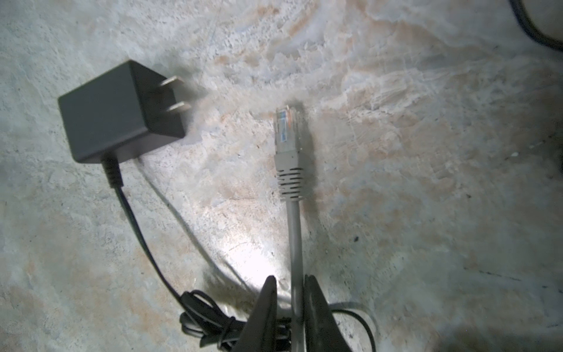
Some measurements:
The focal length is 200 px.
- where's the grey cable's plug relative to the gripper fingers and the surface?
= It's lying on the mottled stone-like surface, just beyond the gripper fingertips.
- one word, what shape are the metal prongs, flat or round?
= Flat
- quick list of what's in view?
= black plug-in adapter, grey network cable, black cords, gripper fingers
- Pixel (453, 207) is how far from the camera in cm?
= 9.3
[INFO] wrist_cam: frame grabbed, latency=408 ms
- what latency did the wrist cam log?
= 408 ms
